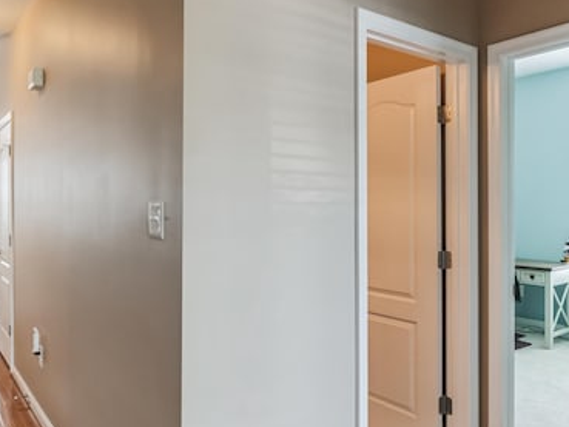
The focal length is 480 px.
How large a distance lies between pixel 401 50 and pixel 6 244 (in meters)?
3.63

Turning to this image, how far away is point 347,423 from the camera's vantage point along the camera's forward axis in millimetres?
1929

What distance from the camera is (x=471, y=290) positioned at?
2494 millimetres

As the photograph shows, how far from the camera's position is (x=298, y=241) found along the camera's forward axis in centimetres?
176

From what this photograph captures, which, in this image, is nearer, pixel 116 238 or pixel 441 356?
pixel 116 238

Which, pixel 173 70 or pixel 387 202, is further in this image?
pixel 387 202

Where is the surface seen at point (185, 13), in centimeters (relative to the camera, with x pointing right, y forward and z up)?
(-31, 146, 63)

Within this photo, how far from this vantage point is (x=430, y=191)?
8.42ft

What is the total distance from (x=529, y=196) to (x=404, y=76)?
3.87m

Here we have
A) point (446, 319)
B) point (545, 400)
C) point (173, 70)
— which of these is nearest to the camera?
point (173, 70)

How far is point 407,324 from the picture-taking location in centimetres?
270

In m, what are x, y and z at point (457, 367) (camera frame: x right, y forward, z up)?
(0.88, 2.54, -0.79)

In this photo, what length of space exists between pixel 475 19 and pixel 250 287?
1902 millimetres

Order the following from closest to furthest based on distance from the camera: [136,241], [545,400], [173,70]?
[173,70] < [136,241] < [545,400]

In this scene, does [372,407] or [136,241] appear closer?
[136,241]

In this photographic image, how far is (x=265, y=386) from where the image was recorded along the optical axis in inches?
66.2

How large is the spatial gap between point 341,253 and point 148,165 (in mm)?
813

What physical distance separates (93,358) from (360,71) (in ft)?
5.77

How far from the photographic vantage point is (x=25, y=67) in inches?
135

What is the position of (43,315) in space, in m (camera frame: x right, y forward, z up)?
(-1.53, 2.99, -0.64)

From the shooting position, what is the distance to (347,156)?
75.6 inches

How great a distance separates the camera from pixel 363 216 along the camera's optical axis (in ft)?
6.48

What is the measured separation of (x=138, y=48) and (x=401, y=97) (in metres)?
1.52
